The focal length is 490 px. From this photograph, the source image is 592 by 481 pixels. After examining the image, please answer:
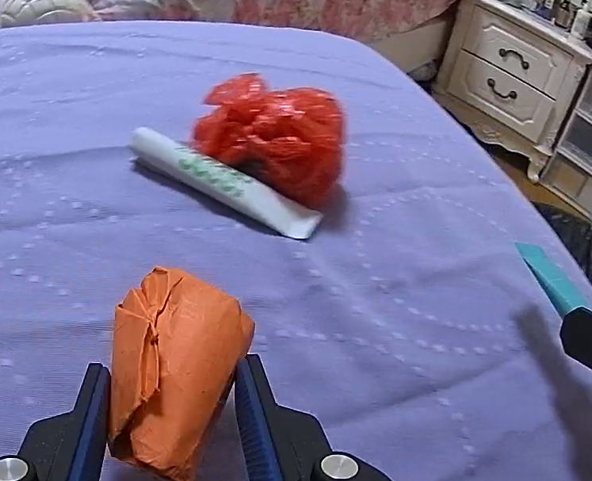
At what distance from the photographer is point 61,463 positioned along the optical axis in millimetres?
70

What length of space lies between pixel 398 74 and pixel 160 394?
0.366 m

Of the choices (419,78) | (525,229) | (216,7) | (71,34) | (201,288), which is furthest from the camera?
(419,78)

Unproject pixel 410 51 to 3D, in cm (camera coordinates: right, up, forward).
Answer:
(39.9, 60.1, 147.5)

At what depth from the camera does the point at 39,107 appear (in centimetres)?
24.7

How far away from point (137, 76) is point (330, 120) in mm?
151

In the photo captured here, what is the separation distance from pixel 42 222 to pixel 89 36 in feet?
0.744

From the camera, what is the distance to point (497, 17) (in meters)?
1.536

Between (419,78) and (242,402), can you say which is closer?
(242,402)

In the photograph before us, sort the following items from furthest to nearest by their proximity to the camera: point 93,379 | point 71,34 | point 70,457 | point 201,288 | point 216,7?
1. point 216,7
2. point 71,34
3. point 201,288
4. point 93,379
5. point 70,457

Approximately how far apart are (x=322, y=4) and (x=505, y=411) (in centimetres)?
89.2

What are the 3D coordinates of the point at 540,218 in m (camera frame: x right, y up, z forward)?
(0.155, 0.014, 0.277)

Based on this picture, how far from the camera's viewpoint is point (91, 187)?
20.6 centimetres

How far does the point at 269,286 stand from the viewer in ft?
0.610

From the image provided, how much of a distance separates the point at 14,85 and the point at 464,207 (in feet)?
0.928

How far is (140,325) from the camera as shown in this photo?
111mm

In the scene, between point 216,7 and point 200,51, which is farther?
point 216,7

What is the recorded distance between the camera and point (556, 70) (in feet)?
4.932

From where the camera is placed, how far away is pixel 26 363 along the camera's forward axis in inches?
5.33

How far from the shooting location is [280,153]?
211 millimetres

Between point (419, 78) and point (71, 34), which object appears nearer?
point (71, 34)

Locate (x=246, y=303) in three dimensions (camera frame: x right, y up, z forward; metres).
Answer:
(-0.018, -0.023, 0.178)

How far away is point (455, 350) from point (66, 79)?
274 mm
